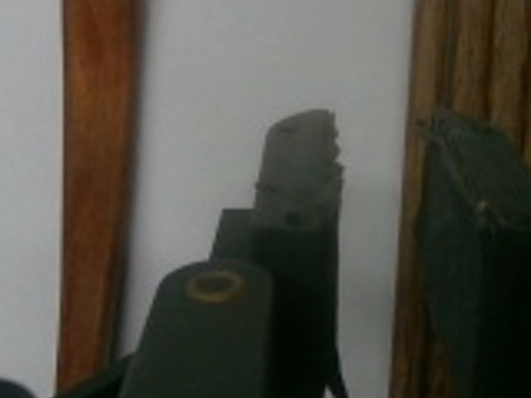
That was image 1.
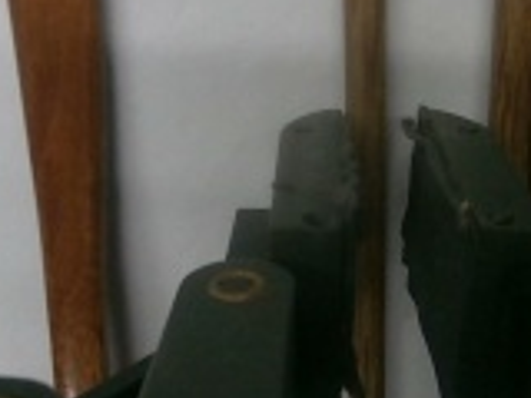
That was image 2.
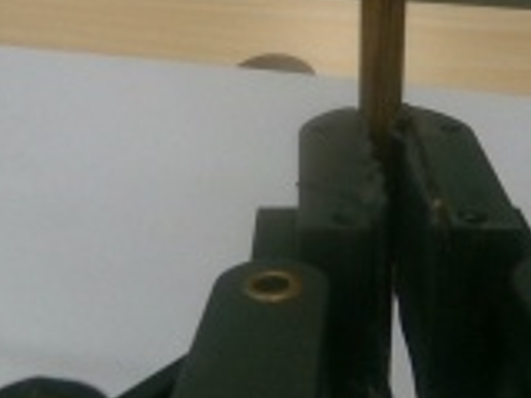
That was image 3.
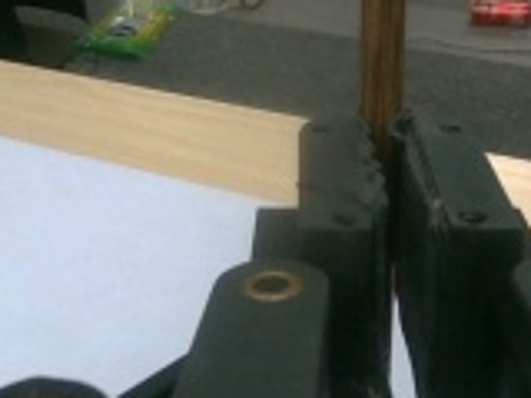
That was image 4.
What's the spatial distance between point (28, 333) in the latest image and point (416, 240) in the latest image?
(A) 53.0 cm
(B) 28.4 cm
B
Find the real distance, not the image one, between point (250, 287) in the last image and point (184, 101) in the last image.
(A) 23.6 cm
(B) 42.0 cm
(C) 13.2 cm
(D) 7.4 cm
B
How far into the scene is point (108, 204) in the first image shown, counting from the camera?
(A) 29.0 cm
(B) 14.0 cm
B
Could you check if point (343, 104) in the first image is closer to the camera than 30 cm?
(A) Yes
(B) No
A
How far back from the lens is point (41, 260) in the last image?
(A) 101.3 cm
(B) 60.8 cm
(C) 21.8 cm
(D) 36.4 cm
D
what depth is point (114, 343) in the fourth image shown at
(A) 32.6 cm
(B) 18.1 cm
A
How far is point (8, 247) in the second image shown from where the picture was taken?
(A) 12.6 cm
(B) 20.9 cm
A
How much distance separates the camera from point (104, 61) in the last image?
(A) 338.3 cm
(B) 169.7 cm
B
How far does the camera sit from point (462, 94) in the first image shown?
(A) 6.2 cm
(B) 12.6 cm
B
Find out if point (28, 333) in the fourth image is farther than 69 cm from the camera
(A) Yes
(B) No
B
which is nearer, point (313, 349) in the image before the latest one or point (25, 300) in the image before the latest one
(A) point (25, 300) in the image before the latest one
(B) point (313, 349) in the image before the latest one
B
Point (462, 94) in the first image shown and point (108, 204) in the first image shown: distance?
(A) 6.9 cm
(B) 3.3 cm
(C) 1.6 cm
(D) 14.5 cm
A
